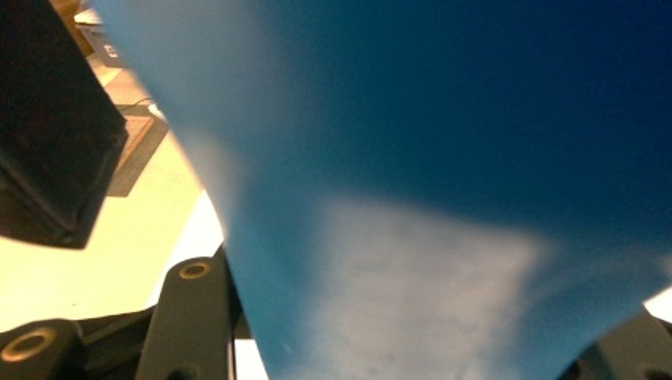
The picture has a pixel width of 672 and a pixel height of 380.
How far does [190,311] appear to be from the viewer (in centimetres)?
6.3

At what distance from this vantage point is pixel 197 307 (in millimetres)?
64

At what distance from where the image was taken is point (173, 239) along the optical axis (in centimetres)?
120.3

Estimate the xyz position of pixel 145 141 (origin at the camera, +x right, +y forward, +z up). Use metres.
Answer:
(-0.878, 1.581, 0.221)

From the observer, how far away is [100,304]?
3.413ft

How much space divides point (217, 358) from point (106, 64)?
259.3 centimetres

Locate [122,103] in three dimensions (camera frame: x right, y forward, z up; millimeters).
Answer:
(-1125, 1811, 455)

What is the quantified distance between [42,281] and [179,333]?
140.9 cm

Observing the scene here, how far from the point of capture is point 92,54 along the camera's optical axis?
85.52 inches

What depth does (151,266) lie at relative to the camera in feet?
3.70

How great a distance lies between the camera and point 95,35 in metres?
2.00

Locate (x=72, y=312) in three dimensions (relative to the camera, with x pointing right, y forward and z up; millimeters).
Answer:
(-788, 1023, -369)

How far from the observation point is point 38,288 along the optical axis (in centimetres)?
107.6

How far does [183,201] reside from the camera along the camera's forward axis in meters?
1.32
